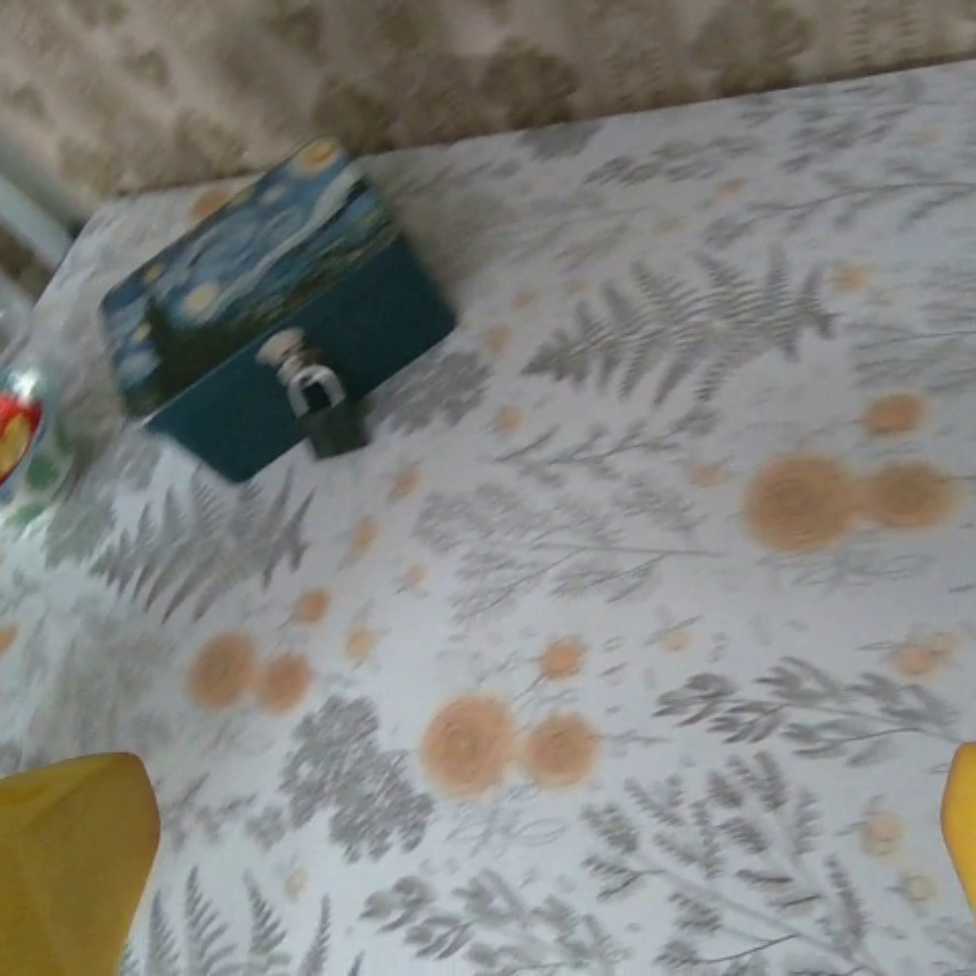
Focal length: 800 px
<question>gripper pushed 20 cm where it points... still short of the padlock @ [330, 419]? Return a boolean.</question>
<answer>True</answer>
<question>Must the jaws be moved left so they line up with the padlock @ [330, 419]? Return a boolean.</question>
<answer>True</answer>
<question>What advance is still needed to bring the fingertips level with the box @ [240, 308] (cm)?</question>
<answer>Approx. 34.9 cm</answer>
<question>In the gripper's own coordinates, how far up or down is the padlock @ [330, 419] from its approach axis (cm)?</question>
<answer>7.6 cm down</answer>
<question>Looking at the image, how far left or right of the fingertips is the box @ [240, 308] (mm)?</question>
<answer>156 mm to the left</answer>
